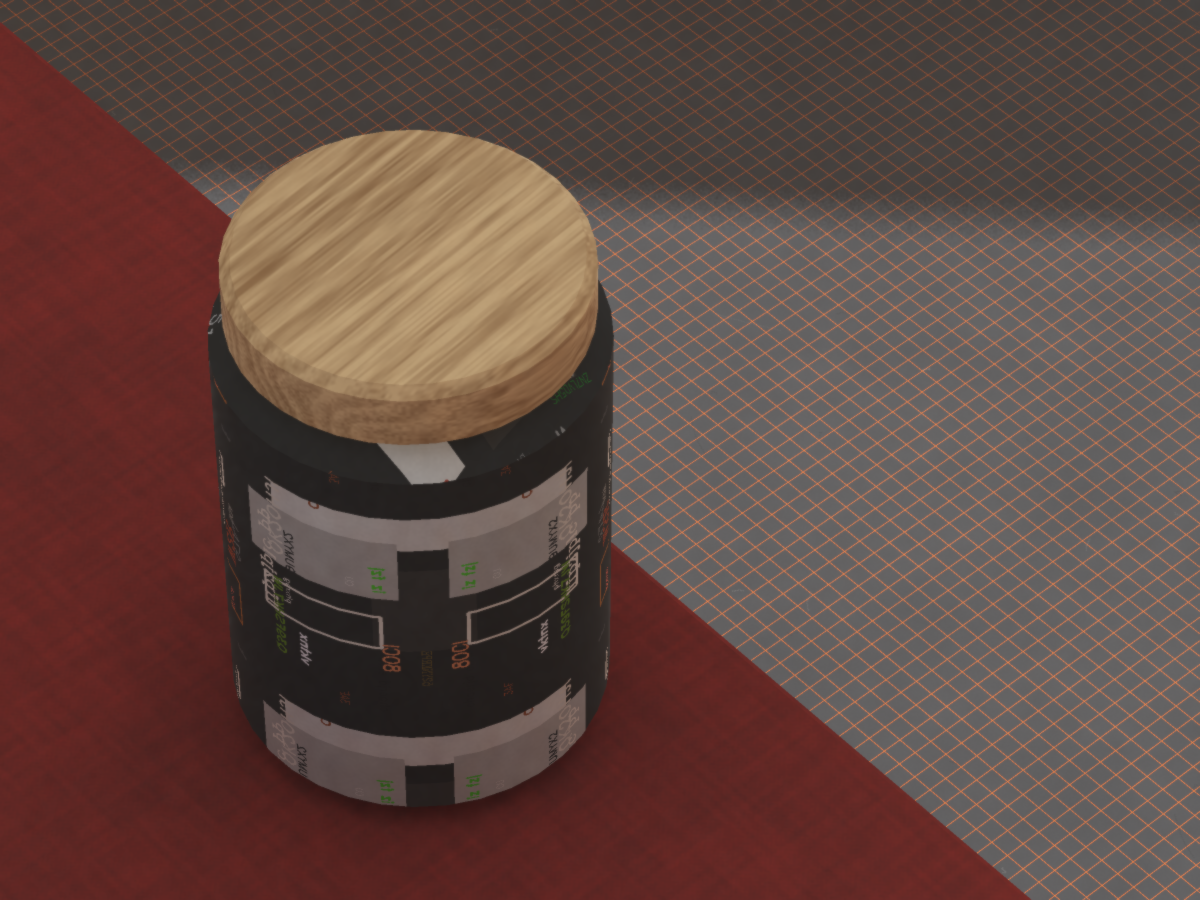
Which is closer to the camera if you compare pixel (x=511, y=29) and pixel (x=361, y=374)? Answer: pixel (x=361, y=374)
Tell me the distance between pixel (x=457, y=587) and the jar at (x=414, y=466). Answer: about 1.2 in
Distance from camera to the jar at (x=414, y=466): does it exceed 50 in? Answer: nope
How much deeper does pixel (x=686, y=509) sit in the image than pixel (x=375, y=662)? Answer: about 41.5 in
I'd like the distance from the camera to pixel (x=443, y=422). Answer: about 32.4 in
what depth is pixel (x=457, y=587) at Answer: about 33.5 in
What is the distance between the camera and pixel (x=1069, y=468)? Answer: about 76.2 in
